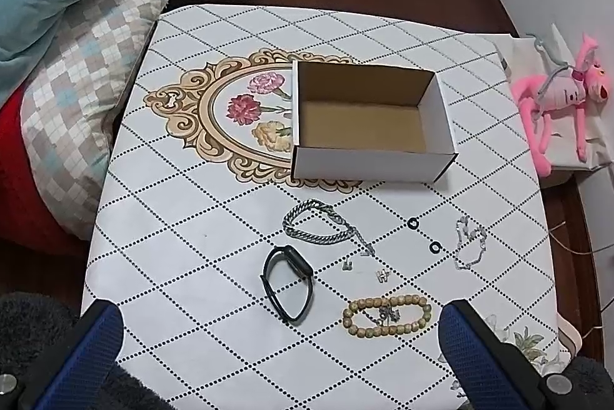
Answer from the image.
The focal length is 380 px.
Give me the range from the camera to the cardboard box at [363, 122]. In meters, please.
0.474 meters.
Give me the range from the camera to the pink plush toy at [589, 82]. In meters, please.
0.697 meters.
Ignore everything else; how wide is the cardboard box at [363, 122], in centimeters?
19.0 centimeters.
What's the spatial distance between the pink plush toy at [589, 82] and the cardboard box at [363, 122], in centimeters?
73.0 centimeters.
